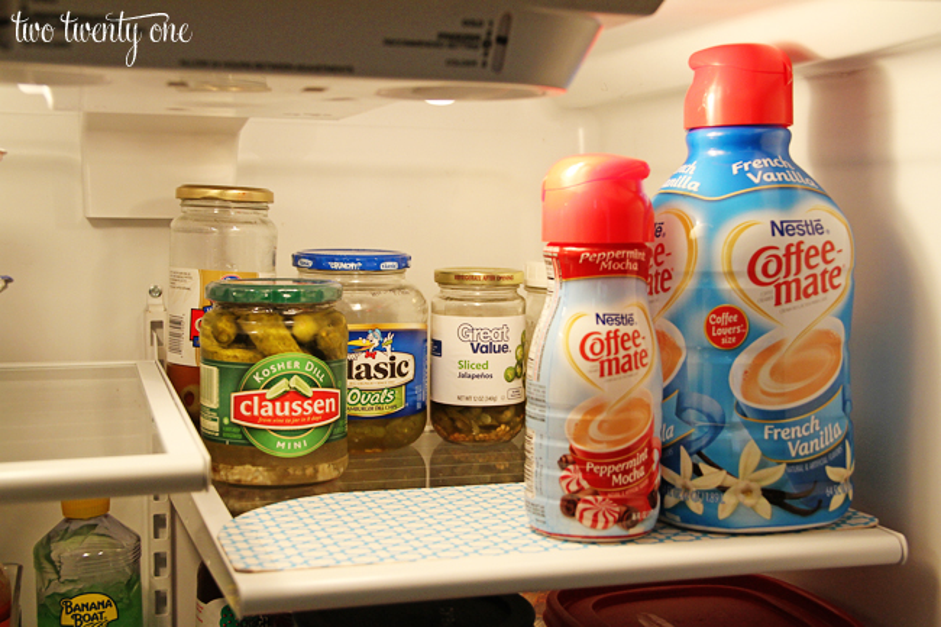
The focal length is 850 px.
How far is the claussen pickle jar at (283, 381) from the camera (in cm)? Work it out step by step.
Edge pixels: (273, 277), (273, 486)
Actual size ~ 17.3 cm
Size in the image = 486 - 277 = 209 px
Depth = focal length * actual size / size in the image = 850 * 17.3 / 209 = 70.4 cm
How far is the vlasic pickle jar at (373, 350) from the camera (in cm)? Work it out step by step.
Edge pixels: (350, 248), (407, 445)
Actual size ~ 20.5 cm
Size in the image = sqrt((407 - 350)**2 + (445 - 248)**2) = 205 px
Depth = focal length * actual size / size in the image = 850 * 20.5 / 205 = 85.0 cm
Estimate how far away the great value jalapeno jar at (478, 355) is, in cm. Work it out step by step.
Edge pixels: (477, 267), (477, 442)
Actual size ~ 18.0 cm
Size in the image = 442 - 267 = 175 px
Depth = focal length * actual size / size in the image = 850 * 18.0 / 175 = 87.4 cm
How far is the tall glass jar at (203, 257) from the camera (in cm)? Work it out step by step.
Edge pixels: (204, 185), (197, 423)
Actual size ~ 25.8 cm
Size in the image = sqrt((204 - 197)**2 + (423 - 185)**2) = 238 px
Depth = focal length * actual size / size in the image = 850 * 25.8 / 238 = 92.1 cm
